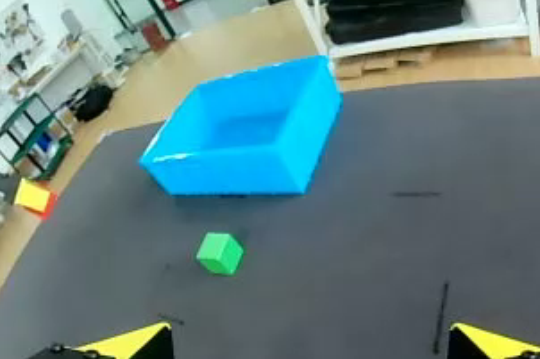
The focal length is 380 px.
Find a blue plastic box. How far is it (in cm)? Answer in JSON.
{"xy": [249, 131], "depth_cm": 52.9}
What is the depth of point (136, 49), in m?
4.07
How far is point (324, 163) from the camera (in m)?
0.42
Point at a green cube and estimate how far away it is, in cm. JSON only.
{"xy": [222, 252], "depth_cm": 35.4}
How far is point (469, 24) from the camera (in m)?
1.61
